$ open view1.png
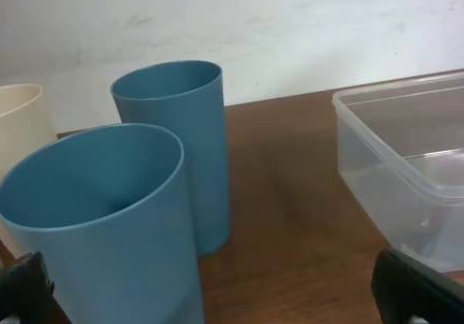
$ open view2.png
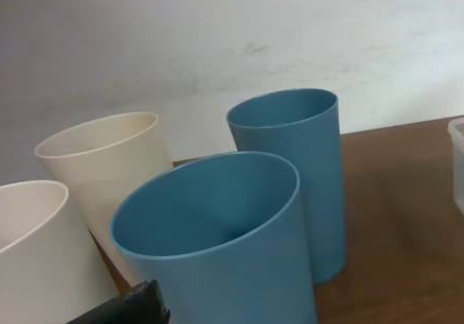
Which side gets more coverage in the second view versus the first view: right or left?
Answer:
left
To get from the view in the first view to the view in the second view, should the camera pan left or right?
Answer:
left
